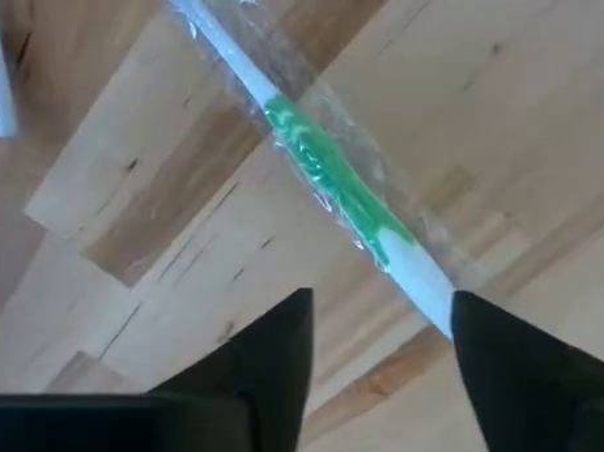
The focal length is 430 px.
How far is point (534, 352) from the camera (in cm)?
7.0
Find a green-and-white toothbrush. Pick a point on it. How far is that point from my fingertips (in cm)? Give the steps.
Where the fingertips would meet: at (380, 312), depth ≈ 11.0 cm
Green-and-white toothbrush: at (404, 259), depth ≈ 13.4 cm
Forward = object depth - fingertip depth = 13.4 - 11.0 = 2.4 cm
Right of the fingertips ≈ 1.0 cm
Down from the fingertips ≈ -1.3 cm
Straight-line distance = √(forward² + right² + down²) = √(2.4² + 1.0² + (-1.3)²) = 2.9 cm
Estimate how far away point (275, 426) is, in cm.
6.9
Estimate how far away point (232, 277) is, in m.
0.15
